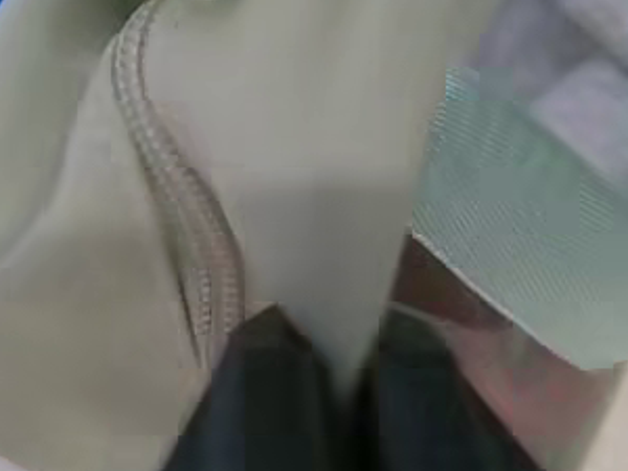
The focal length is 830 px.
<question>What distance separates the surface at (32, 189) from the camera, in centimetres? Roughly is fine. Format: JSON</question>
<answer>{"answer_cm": 11}</answer>
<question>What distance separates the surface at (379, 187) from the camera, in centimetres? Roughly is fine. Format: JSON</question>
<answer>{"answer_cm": 9}</answer>
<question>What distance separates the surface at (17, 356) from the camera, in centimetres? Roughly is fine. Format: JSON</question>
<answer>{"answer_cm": 11}</answer>
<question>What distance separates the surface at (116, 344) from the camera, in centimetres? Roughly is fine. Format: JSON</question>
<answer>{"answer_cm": 11}</answer>
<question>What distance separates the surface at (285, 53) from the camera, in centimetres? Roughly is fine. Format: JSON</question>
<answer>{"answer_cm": 10}</answer>
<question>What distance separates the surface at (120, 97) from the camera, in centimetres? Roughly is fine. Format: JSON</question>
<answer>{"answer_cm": 11}</answer>
